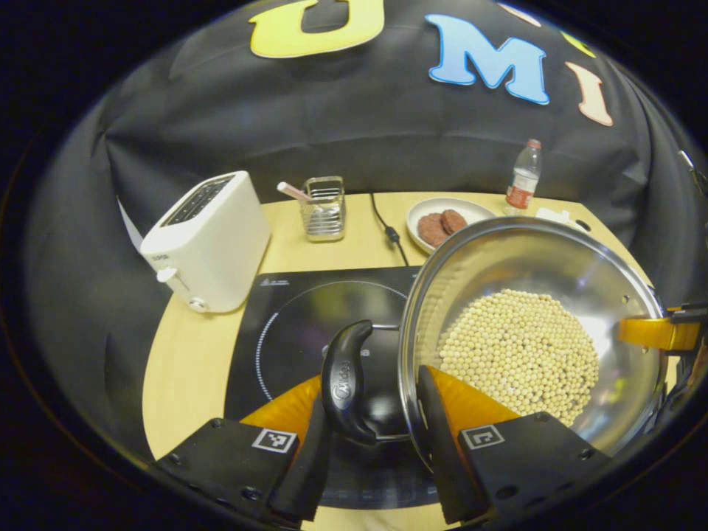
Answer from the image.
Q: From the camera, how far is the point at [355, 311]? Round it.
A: 0.27 m.
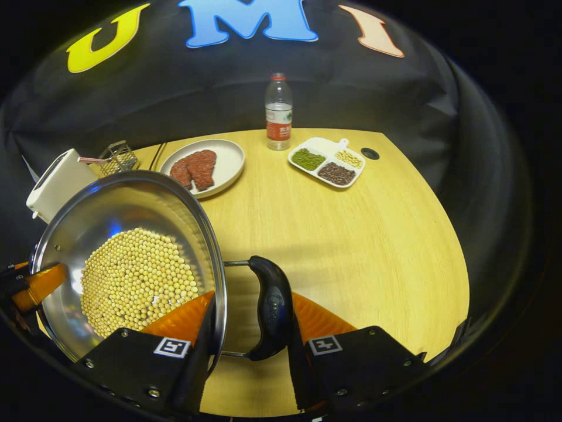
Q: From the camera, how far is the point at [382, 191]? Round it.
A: 0.38 m.
